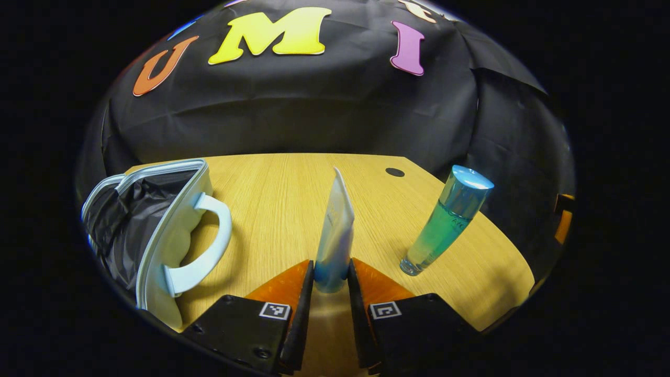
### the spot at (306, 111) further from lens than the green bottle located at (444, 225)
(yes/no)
yes

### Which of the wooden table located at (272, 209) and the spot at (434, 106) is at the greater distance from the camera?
the spot at (434, 106)

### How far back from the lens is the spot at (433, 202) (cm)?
30 cm

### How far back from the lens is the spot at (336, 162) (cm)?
44 cm

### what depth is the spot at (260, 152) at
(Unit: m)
0.46 m

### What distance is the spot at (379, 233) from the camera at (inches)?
8 in

